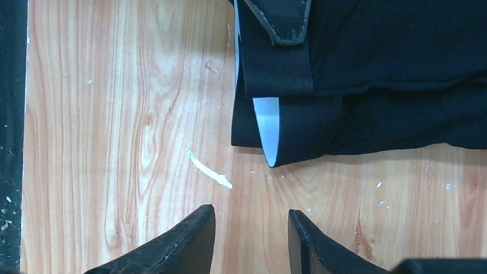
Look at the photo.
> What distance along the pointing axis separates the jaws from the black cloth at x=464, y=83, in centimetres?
5.6 centimetres or so.
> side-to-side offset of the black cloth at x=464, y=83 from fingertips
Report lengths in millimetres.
My estimate is 106 millimetres to the right.
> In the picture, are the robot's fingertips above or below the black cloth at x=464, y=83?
The robot's fingertips appear below the black cloth at x=464, y=83 in the picture.
